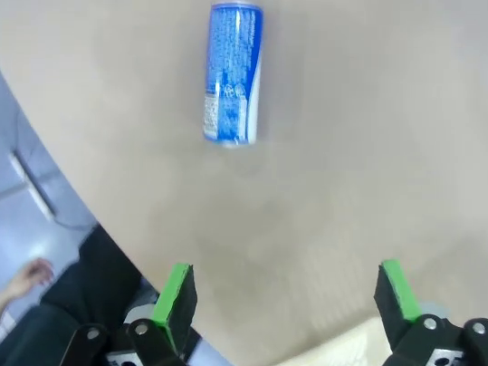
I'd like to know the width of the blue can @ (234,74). Approximately 5.2cm.
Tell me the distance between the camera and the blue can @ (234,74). About 29.0cm.
